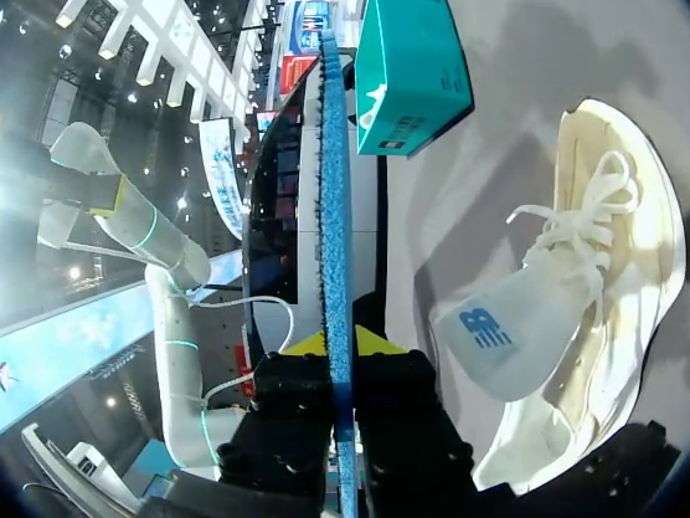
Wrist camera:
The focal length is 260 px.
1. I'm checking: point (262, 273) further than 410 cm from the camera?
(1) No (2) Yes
1
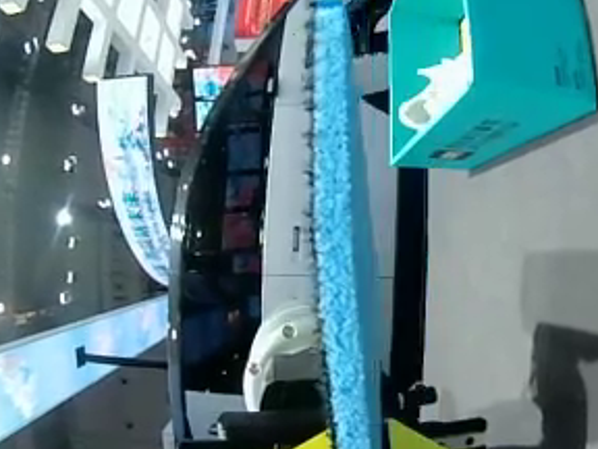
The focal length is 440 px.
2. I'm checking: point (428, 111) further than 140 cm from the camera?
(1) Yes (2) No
2
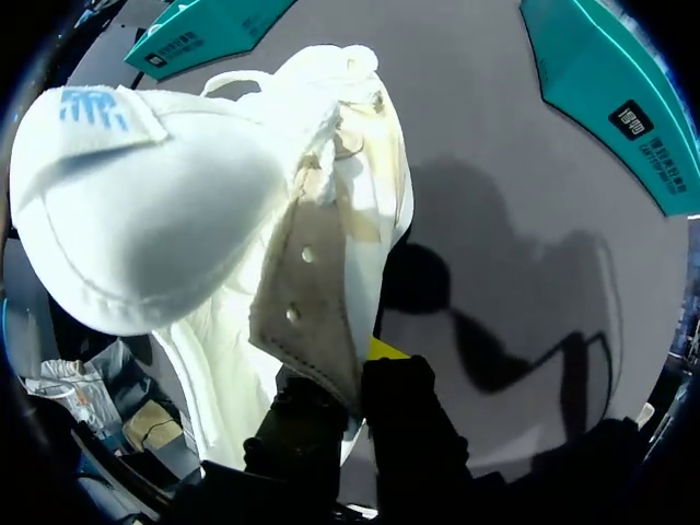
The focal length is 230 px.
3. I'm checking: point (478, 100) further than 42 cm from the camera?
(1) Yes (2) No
2
